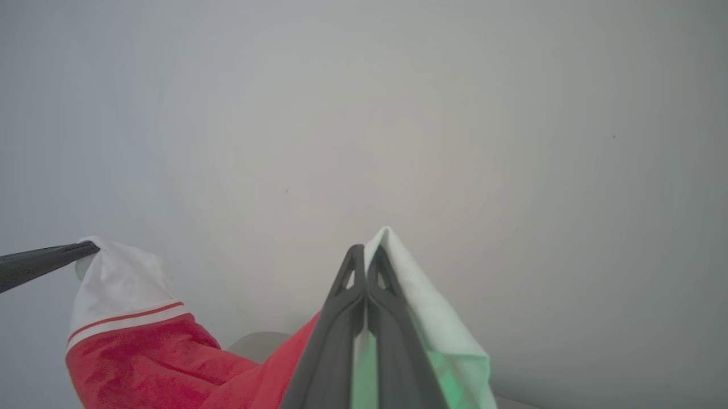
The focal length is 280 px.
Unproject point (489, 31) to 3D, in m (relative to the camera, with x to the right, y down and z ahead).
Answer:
(0.155, -0.211, 0.340)

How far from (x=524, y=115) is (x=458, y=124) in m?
0.082

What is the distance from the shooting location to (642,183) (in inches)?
12.81

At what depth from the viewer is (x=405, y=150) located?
0.434 meters

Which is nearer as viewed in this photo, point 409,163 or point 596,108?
point 596,108

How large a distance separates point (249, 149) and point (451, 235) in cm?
42.2

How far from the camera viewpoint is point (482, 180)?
0.406m

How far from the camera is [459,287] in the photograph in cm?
50.0

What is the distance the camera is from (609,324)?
414mm

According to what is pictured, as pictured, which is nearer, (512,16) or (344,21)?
(512,16)

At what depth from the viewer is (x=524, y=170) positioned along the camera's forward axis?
14.88 inches

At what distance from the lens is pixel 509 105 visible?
35.9 centimetres

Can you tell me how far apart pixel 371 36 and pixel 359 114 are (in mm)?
109

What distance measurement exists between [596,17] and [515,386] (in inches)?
24.60

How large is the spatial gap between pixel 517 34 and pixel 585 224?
0.857 ft

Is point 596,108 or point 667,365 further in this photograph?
point 667,365

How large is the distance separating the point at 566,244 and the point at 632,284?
10.3 centimetres

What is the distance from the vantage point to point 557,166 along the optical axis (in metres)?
0.360

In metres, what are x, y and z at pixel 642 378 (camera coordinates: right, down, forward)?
(0.450, 0.284, 0.425)

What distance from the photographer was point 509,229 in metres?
0.419

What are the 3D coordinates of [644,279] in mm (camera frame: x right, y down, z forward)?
(383, 104, 367)
